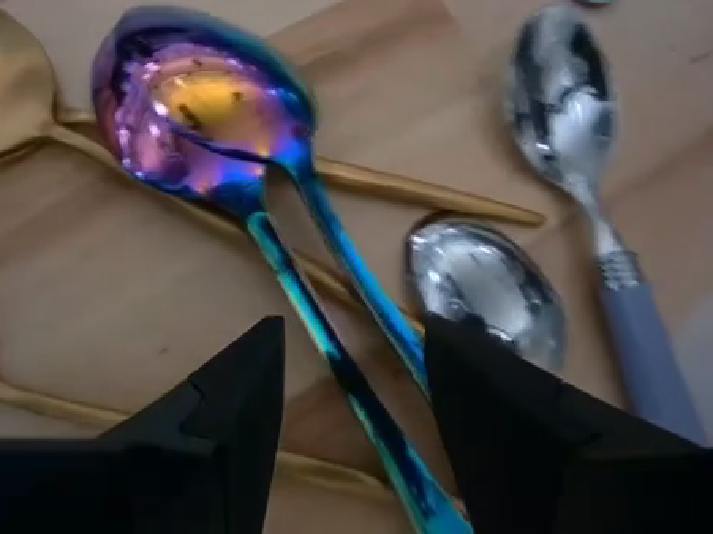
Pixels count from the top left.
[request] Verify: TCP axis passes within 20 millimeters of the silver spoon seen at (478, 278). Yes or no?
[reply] No.
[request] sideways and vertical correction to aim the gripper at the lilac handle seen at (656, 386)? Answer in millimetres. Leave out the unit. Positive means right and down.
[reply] (+86, +28)
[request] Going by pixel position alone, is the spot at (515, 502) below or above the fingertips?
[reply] Below.
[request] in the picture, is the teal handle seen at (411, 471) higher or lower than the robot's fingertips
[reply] Lower.
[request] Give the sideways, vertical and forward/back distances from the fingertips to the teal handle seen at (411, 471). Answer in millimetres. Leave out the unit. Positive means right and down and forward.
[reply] (+15, +41, +7)
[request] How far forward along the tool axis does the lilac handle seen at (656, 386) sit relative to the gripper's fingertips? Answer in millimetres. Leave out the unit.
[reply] 25
